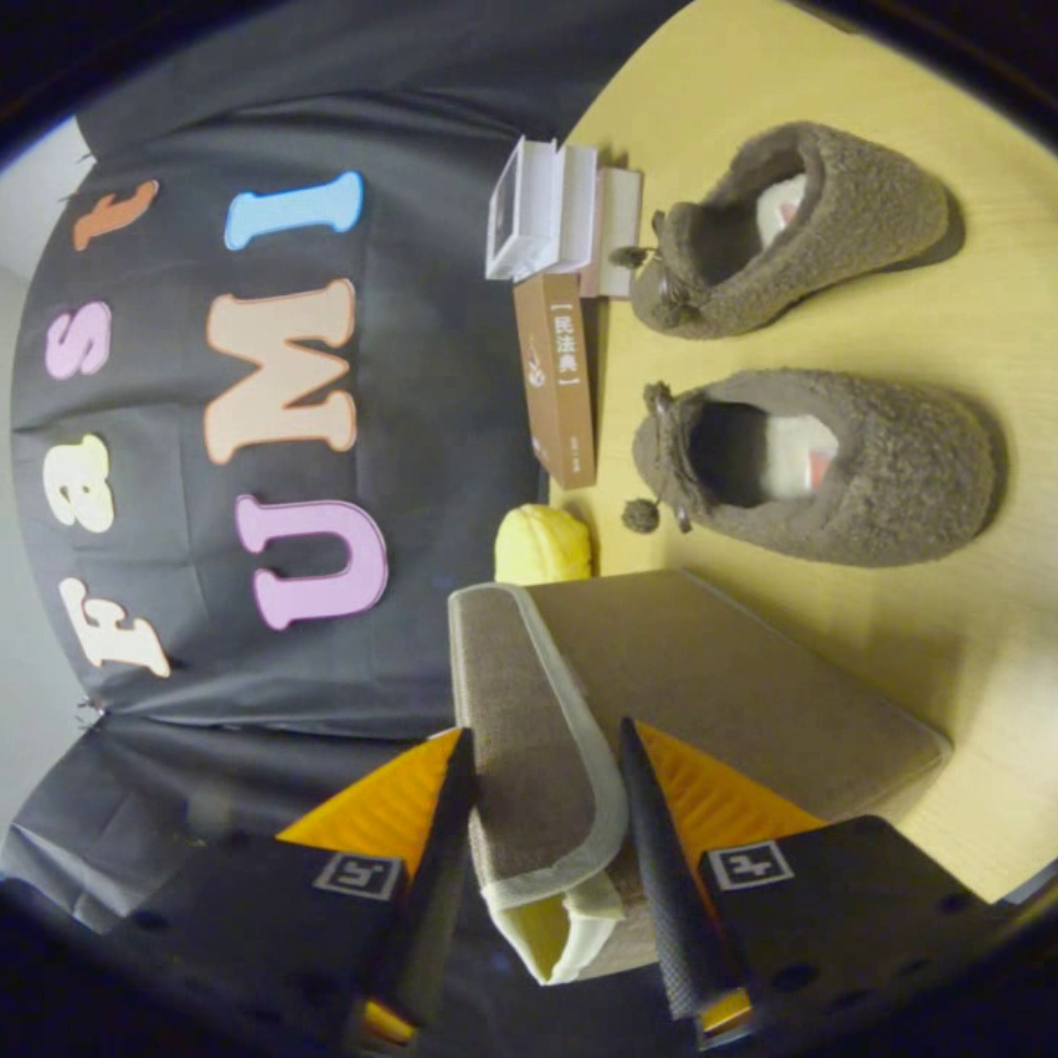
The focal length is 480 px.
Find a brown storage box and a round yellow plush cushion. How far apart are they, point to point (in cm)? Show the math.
Brown storage box: pixel (554, 354), depth ≈ 47.4 cm
Round yellow plush cushion: pixel (541, 553), depth ≈ 54.0 cm
Gap in the image plane ≈ 24.2 cm
Depth gap = 54.0 - 47.4 = 6.6 cm
Straight-line distance = √(gap in the image plane² + depth gap²) = √(24.2² + 6.6²) = 25.1 cm
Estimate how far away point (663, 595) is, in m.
0.281
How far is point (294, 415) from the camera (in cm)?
79.3
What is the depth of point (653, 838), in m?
0.083
